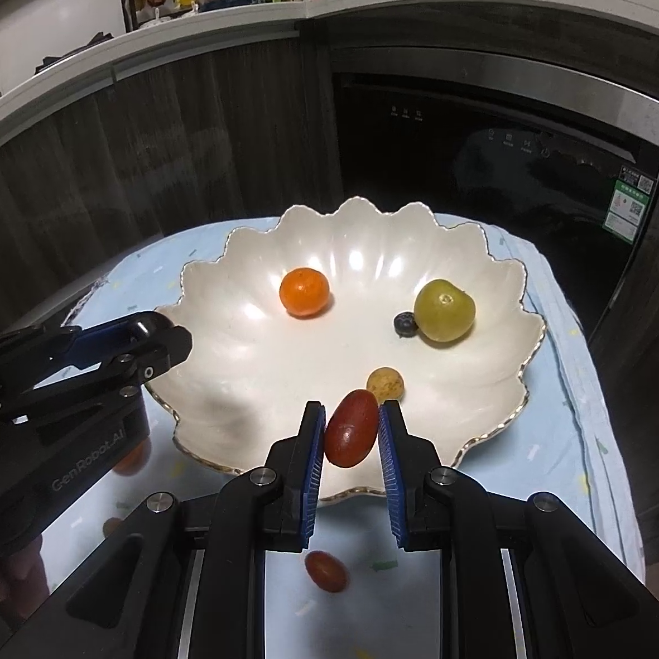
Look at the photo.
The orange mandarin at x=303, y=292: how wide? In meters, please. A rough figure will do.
0.05m
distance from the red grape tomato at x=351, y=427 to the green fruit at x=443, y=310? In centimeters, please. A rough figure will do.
16cm
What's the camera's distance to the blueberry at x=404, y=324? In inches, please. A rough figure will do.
11in
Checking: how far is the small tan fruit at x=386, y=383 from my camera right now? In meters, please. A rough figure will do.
0.23m
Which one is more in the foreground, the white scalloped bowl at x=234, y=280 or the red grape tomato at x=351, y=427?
the red grape tomato
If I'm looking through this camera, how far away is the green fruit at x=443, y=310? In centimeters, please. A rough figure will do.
25cm
